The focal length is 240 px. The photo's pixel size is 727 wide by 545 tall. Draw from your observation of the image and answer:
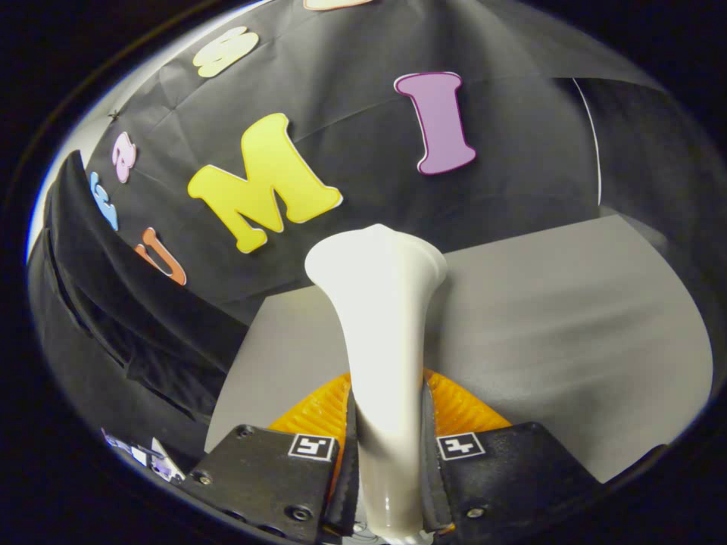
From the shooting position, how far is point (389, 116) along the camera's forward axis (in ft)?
1.458

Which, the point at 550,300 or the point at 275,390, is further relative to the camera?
the point at 275,390

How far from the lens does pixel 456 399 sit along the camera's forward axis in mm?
99

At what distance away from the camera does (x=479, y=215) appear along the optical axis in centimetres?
60.0

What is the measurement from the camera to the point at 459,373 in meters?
0.156

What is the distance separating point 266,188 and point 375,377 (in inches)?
23.02

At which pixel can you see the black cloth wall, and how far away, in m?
[356, 99], 0.411 m

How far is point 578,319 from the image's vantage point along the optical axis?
131 millimetres

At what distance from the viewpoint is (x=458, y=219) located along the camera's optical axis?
620 millimetres

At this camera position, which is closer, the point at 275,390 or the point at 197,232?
the point at 275,390

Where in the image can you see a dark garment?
(120, 318)

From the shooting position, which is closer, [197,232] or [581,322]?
[581,322]

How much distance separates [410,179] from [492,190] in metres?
0.222

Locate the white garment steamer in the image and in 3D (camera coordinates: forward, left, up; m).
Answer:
(379, 318), at (0.144, -0.009, -0.031)

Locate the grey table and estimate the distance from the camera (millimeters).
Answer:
(566,333), 129 millimeters

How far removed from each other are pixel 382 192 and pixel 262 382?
529mm

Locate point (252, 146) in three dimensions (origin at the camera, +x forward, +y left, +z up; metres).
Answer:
(0.468, 0.280, 0.347)

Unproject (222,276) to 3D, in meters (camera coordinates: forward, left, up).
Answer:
(0.765, 0.507, -0.015)

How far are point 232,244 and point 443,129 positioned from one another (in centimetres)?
68.9

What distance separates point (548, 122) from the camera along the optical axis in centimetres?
32.8

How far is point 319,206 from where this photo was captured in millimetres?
588
